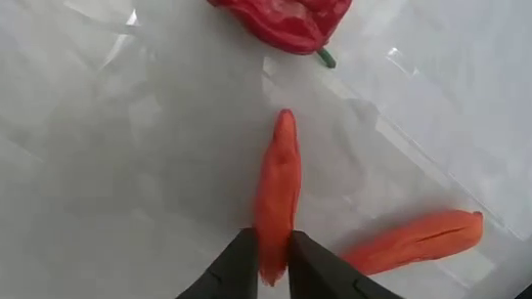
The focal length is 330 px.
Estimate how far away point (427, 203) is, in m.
0.12
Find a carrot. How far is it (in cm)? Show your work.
Location: (444, 233)
Endpoints: (408, 224), (420, 260)
Apparent span = √((420 - 408)² + (260 - 224)²) = 38 px
True span ≈ 1.3 cm
Distance from the camera = focal length · true span / apparent span = 330 · 1.3 / 38 = 11.3 cm
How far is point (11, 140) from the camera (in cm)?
9.6
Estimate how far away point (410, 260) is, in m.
0.12
